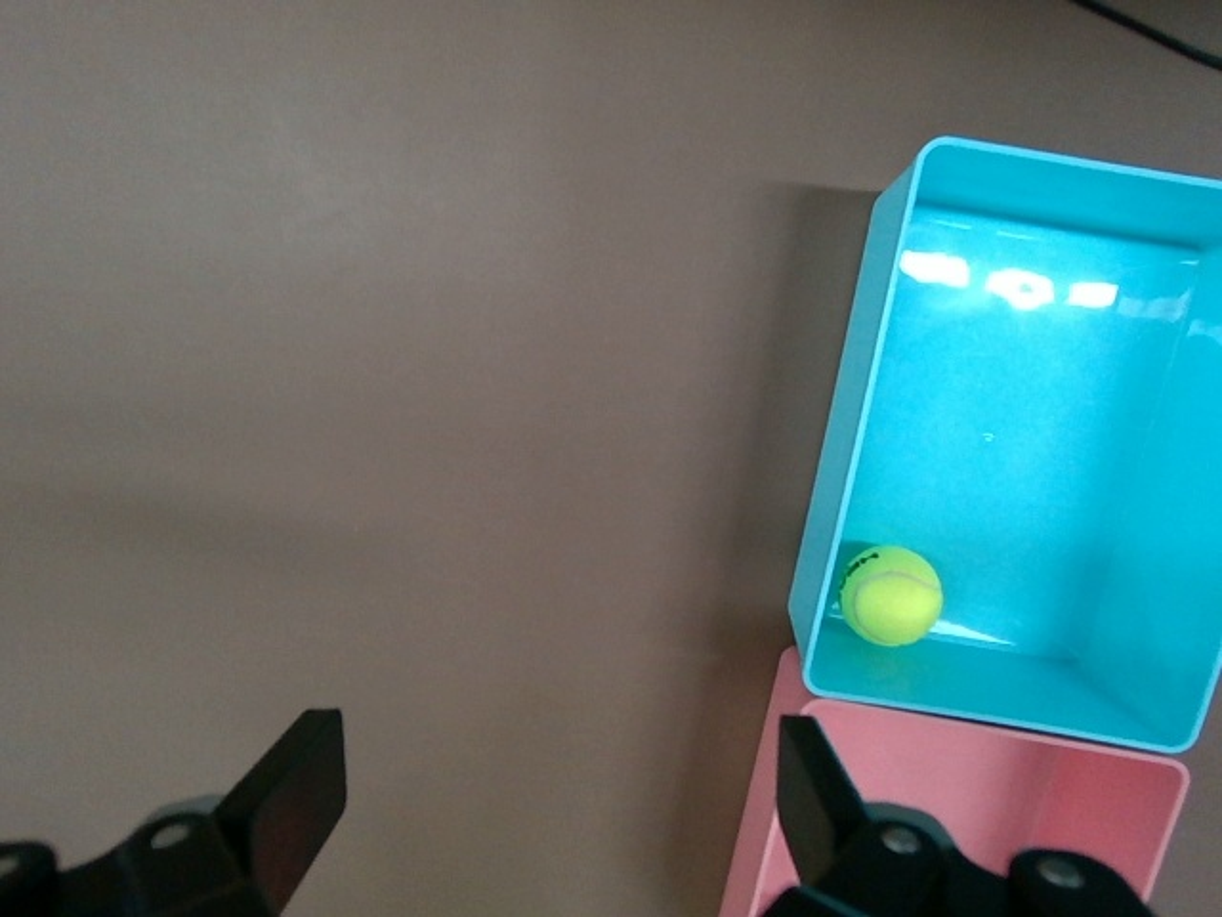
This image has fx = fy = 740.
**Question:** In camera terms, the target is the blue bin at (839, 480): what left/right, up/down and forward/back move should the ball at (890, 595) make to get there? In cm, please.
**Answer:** Left: 4.3 cm, up: 7.5 cm and back: 3.1 cm

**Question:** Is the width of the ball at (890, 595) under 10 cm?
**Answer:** Yes

